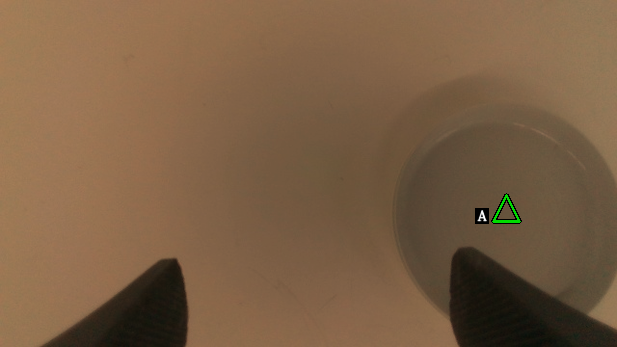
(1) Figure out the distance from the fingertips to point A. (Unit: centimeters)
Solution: 28.9
